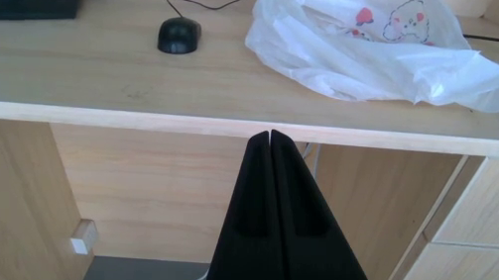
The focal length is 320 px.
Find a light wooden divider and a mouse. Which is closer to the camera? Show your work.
Light wooden divider: at (7, 267), depth ≈ 76.8 cm
Mouse: at (180, 31), depth ≈ 41.2 cm
Depths: 41.2 < 76.8
Closer: mouse
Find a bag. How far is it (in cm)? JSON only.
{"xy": [391, 53], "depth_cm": 26.0}
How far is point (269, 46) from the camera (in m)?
0.37
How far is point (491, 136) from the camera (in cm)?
29.6
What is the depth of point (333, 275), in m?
0.06
